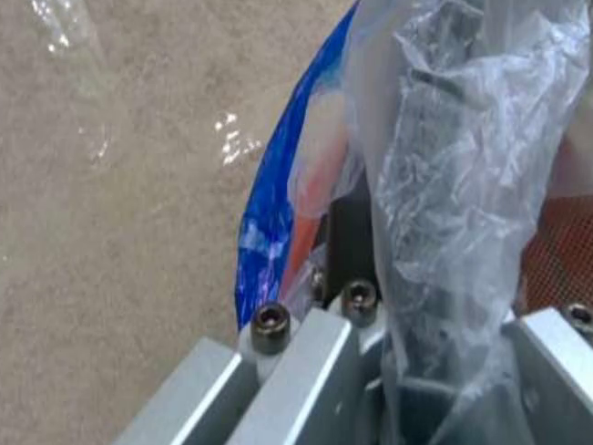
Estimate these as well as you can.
Seen from the camera, which is farther off, point (95,420) or point (133,25)?
=> point (133,25)
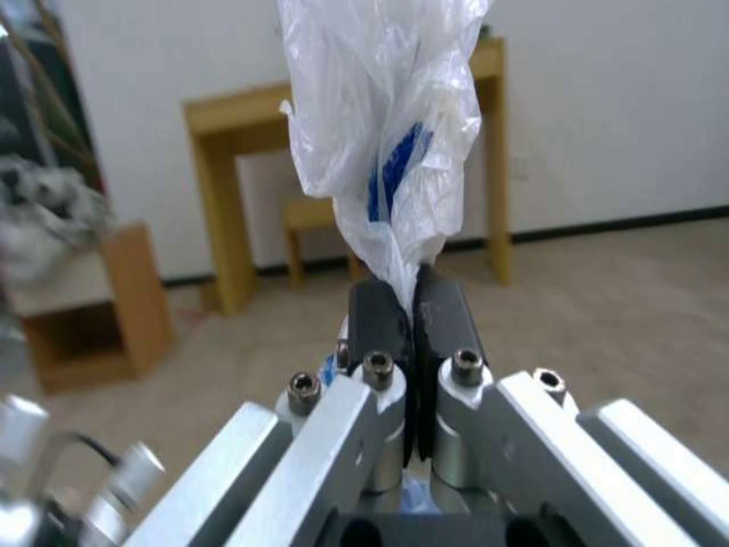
Seen from the camera, which is farther off, the wad seen at (387,115) or point (111,289)?
=> point (111,289)
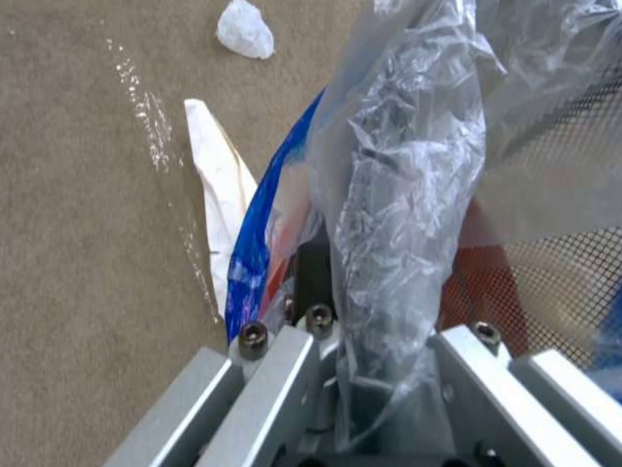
Seen from the camera, which is farther off, point (199,244) or point (96,410)?
=> point (199,244)
